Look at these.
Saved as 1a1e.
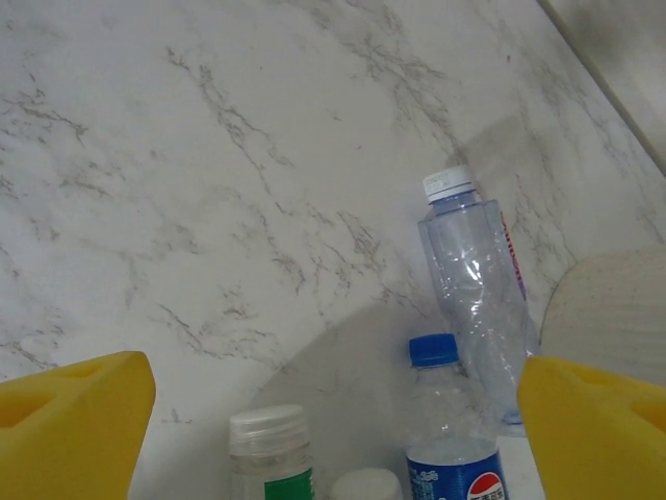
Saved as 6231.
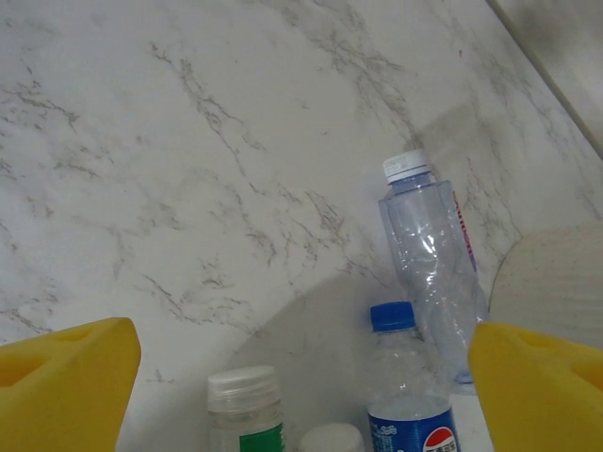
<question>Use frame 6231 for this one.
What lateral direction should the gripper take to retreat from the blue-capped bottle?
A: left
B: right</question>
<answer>A: left</answer>
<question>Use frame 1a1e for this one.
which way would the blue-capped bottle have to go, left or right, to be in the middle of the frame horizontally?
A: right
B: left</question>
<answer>B: left</answer>
